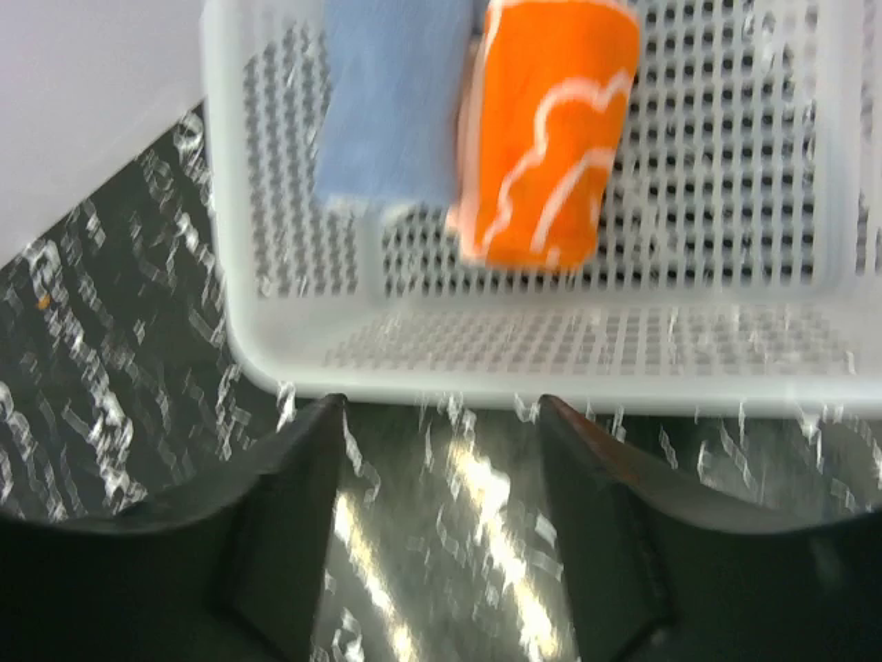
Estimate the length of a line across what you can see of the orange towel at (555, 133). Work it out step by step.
Actual span ≈ 8.4 cm
Edges: (464, 112), (615, 147)
Span in pixels = √((615 − 464)² + (147 − 112)²) = 155 px
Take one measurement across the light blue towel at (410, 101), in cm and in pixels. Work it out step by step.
Actual span ≈ 7.5 cm
Edges: (331, 97), (458, 104)
Span in pixels = √((458 − 331)² + (104 − 97)²) = 127 px
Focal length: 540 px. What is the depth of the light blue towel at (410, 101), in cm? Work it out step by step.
Depth = focal length × actual span ÷ span in pixels = 540 × 7.5 ÷ 127 = 31.9 cm
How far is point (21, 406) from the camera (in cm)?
53.7
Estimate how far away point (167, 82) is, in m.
0.389
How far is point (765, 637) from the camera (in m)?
0.050
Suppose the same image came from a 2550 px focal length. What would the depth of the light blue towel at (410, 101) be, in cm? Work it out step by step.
Depth = focal length × actual span ÷ span in pixels = 2550 × 7.5 ÷ 127 = 150.6 cm
